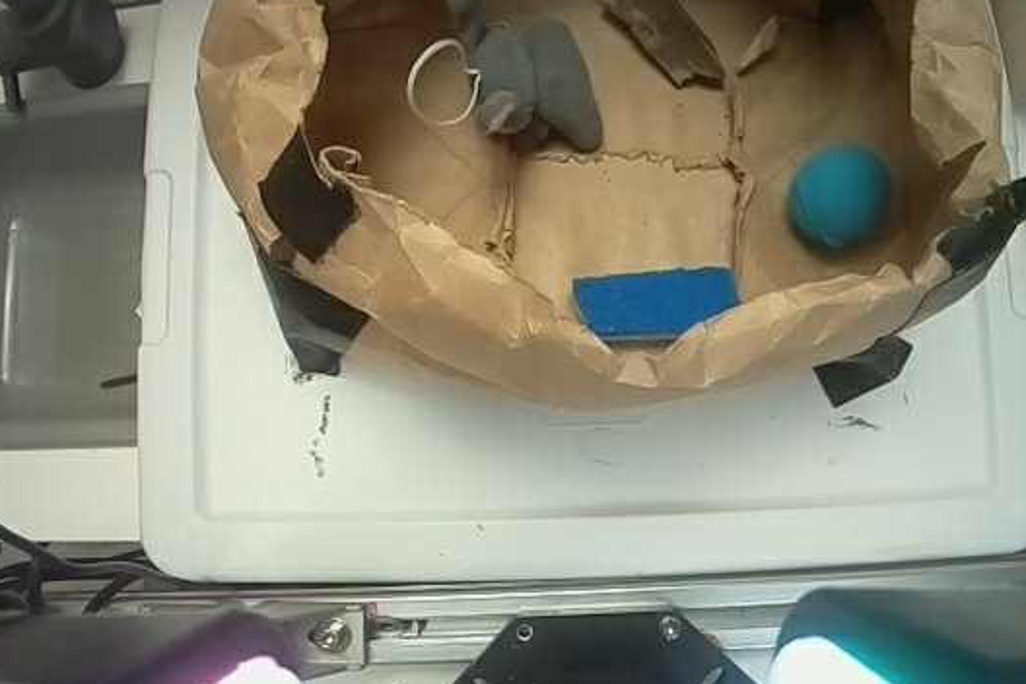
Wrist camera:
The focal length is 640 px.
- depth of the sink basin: 13.7 inches.
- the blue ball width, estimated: 1.6 inches.
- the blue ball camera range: 10.3 inches.
